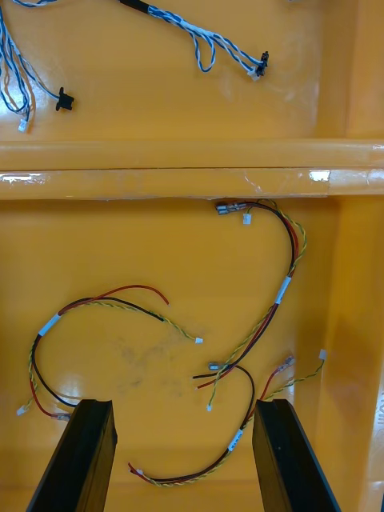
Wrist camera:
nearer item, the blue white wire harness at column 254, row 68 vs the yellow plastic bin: the yellow plastic bin
